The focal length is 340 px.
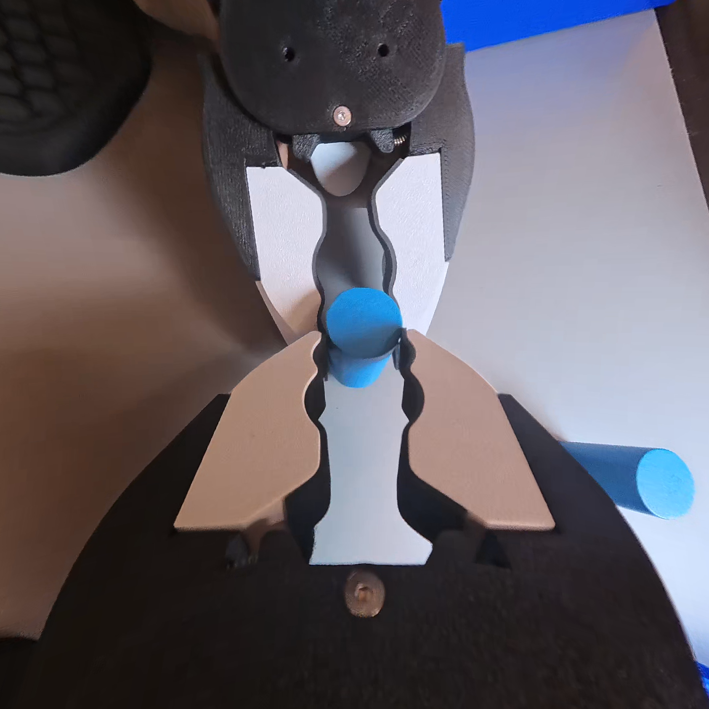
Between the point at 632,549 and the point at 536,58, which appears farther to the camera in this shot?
the point at 536,58

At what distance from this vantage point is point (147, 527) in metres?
0.063

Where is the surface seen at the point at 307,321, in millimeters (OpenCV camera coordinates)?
(-19, -14, 146)

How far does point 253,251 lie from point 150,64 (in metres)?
0.182

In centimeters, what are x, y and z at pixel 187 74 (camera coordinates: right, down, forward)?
(-10.5, -17.7, 22.0)

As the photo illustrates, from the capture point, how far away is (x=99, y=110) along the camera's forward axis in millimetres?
193

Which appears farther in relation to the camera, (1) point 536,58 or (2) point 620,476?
(1) point 536,58

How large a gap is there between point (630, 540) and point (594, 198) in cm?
27.2

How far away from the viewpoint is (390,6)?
0.109 m

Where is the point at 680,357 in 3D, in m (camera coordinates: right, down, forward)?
(0.228, 0.003, 0.228)

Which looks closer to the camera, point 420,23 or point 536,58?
point 420,23

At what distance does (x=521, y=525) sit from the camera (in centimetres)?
6.1

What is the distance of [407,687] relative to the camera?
0.040 m

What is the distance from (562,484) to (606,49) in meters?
0.390

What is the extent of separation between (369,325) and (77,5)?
253 mm

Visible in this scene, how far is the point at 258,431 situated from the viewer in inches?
3.27

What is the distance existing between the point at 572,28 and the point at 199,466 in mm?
418

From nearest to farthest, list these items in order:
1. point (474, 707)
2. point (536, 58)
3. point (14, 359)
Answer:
point (474, 707)
point (14, 359)
point (536, 58)

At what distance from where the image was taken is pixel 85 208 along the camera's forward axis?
19.4 cm

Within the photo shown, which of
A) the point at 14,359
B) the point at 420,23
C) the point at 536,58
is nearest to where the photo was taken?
the point at 420,23

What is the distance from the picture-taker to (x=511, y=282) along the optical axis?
0.222 metres

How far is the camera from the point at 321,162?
14.2 cm

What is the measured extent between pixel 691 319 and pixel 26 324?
1.356ft
